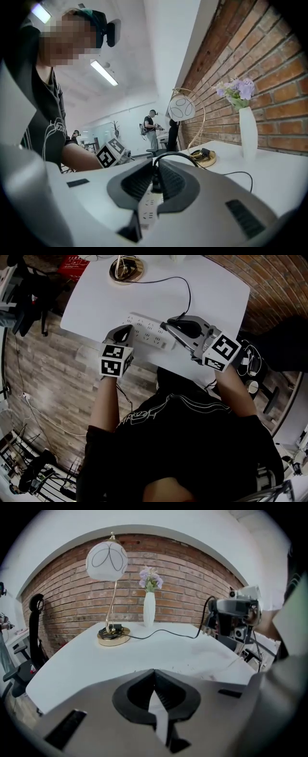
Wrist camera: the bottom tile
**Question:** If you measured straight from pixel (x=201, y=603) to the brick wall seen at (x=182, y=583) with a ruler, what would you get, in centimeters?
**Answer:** Best guess: 27.1 cm.

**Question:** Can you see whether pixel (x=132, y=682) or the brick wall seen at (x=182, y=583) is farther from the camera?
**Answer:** I'd go with the brick wall seen at (x=182, y=583).

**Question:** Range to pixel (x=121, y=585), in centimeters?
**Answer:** About 44.1 cm.

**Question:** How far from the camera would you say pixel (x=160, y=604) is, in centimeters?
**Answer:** Somewhere near 54.6 cm.

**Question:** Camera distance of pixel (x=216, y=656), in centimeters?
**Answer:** It's 23.5 cm away.

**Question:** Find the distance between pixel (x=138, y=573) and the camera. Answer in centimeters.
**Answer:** Maybe 42.5 cm.

